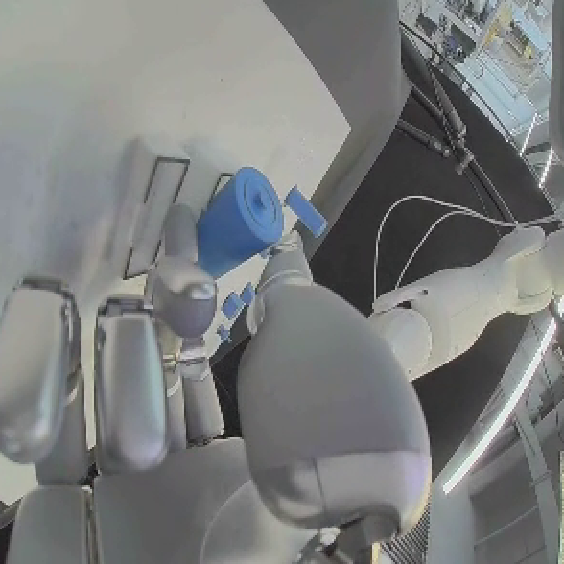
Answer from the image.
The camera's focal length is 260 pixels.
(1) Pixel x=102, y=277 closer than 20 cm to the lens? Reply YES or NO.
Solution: YES
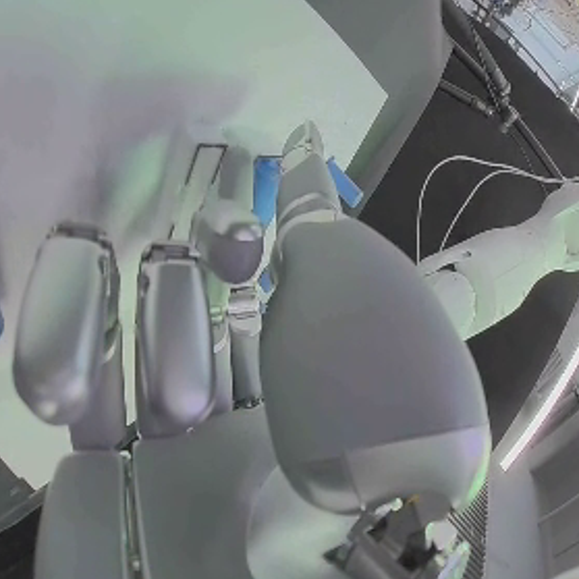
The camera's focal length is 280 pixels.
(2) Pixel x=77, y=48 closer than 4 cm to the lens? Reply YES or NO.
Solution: NO
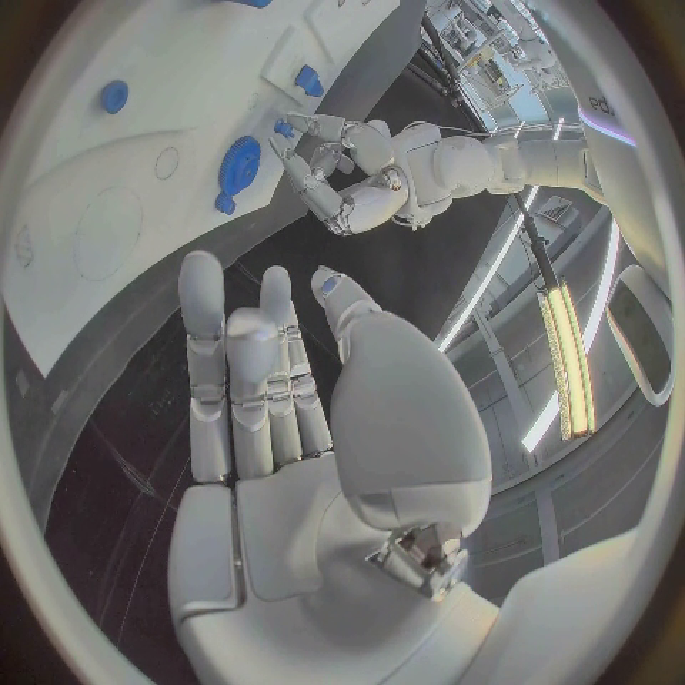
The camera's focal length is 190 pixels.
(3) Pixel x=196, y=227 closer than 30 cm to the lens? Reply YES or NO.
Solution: YES
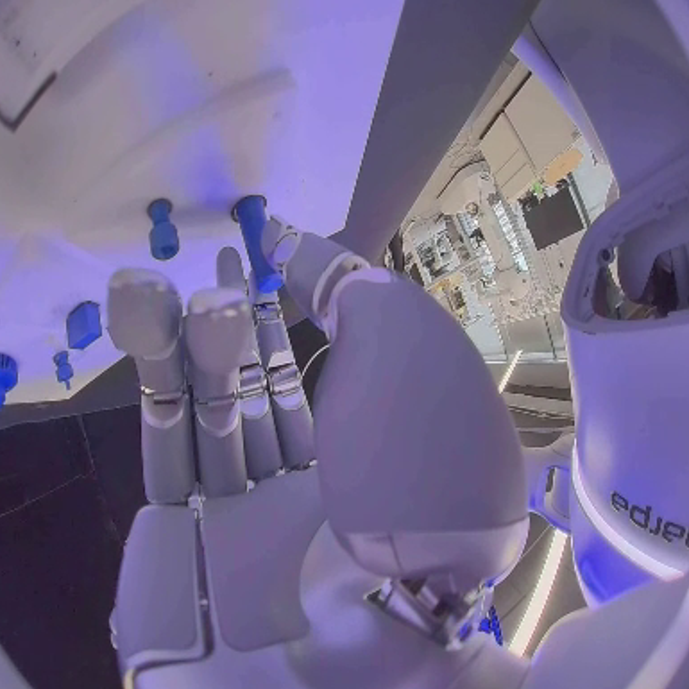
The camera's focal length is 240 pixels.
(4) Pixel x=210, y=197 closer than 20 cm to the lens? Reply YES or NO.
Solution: YES
